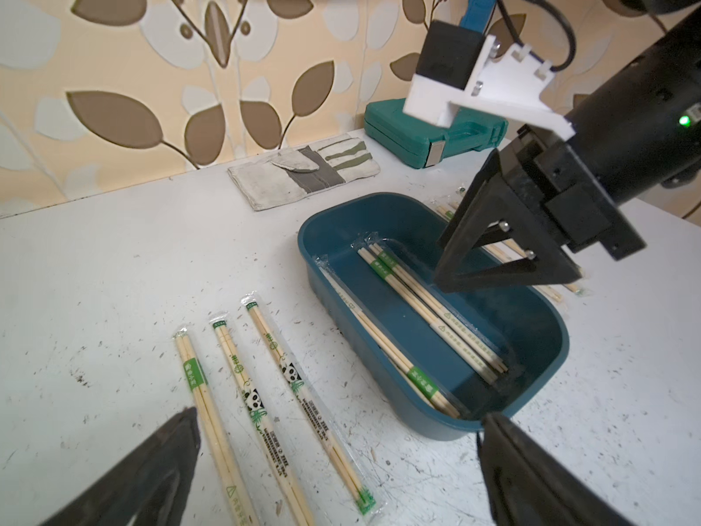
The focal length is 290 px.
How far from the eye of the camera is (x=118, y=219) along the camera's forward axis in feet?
1.31

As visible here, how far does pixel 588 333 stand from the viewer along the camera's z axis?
330mm

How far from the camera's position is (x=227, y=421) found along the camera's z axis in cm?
24.1

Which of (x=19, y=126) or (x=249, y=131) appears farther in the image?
(x=249, y=131)

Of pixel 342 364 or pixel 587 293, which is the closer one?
pixel 342 364

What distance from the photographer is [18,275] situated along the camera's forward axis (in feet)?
1.06

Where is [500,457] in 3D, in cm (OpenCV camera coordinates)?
(4.3, 5.2, 8.6)

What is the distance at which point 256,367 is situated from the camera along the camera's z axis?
274 millimetres

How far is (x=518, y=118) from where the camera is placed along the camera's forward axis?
6.75 inches

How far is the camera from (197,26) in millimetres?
431

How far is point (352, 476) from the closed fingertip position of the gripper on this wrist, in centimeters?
15.9

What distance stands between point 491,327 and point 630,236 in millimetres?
172

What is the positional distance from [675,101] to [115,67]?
0.58 metres

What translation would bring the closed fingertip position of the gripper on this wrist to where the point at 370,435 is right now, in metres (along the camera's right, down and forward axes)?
(0.019, 0.083, 0.148)

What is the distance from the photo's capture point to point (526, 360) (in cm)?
28.2

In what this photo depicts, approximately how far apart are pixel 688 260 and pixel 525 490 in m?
0.56

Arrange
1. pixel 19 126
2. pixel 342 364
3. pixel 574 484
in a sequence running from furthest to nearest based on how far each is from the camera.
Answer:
pixel 19 126
pixel 342 364
pixel 574 484

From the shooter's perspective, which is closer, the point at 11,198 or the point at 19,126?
the point at 19,126

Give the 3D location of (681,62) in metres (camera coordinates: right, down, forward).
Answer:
(0.151, -0.086, 0.139)

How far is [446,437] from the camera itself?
0.735ft

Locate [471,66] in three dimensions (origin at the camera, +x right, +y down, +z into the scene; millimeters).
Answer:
(70, -106, 172)

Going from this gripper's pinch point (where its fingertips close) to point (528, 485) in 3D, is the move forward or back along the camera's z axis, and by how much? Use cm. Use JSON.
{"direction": "back", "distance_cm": 2.2}

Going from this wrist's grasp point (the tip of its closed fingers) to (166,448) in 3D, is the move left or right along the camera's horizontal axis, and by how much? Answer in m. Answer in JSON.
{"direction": "left", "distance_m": 0.046}

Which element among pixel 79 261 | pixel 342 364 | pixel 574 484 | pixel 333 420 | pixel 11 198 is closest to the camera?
pixel 574 484

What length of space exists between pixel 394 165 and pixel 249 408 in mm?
459

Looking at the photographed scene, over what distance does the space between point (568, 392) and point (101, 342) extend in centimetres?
44.6

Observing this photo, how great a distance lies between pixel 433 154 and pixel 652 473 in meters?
0.47
